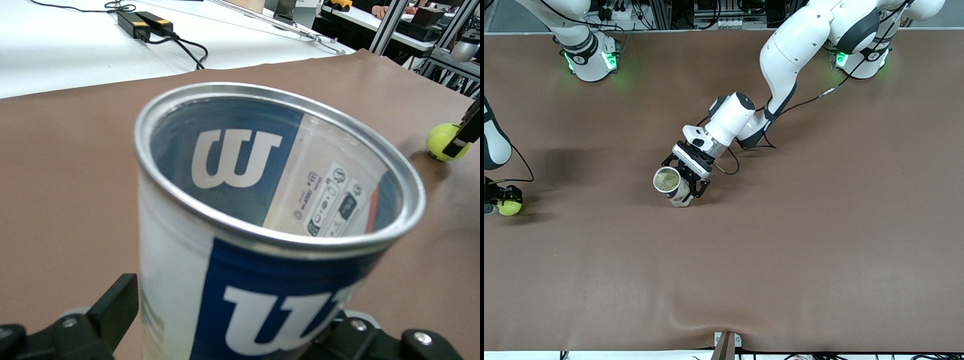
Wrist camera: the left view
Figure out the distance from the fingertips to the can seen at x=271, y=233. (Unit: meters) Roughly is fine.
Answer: Around 0.11 m, I'd say.
